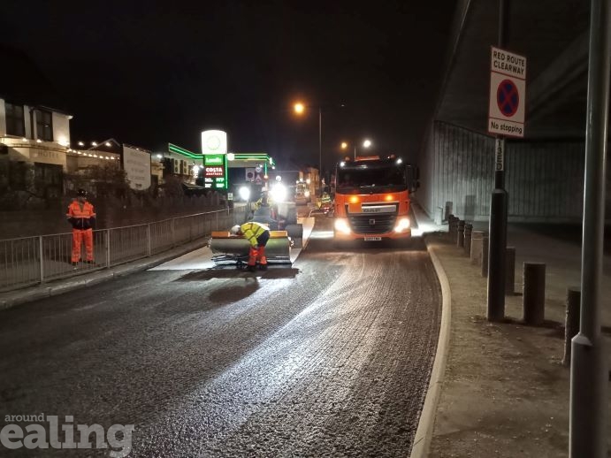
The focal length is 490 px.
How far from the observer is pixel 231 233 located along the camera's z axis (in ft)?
41.4

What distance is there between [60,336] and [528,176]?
2644cm

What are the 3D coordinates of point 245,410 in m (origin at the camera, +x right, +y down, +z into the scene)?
(-0.54, 1.62, 4.40)

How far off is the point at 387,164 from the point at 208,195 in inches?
786

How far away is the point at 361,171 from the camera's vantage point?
1658cm

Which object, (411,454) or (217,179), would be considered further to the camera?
(217,179)

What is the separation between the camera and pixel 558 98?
19.0 metres

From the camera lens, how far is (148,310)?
8.28 meters

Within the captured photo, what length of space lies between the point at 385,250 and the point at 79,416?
41.3 feet

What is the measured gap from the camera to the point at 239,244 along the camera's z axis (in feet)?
40.9

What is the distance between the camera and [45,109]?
26.2 metres

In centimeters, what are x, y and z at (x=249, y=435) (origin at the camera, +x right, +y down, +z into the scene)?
(-45, 165, 395)

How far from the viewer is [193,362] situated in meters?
5.64

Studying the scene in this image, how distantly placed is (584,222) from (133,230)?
510 inches

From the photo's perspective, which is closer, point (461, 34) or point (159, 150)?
point (461, 34)

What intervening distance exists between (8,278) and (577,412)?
10.6 metres

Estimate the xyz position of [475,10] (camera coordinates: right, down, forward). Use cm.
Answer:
(402, -518, 1166)

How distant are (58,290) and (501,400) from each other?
8932mm

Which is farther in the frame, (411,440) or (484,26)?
(484,26)

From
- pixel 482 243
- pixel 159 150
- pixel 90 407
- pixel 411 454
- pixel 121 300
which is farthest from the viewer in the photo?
pixel 159 150

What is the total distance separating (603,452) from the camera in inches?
115

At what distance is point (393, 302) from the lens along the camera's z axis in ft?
28.5

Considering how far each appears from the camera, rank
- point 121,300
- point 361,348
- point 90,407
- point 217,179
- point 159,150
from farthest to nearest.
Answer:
1. point 159,150
2. point 217,179
3. point 121,300
4. point 361,348
5. point 90,407
